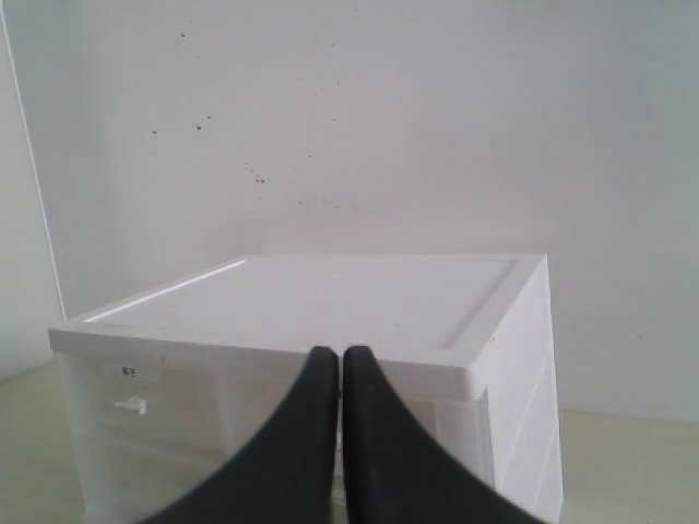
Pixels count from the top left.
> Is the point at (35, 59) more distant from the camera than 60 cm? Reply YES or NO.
YES
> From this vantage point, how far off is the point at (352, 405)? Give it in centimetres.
That's 9.3 cm.
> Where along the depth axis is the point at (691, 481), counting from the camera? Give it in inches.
It's 20.4 in away.
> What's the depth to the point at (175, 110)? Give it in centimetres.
81.8 cm or so.
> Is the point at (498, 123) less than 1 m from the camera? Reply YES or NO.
YES
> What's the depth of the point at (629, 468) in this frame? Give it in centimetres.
The depth is 55.1 cm.
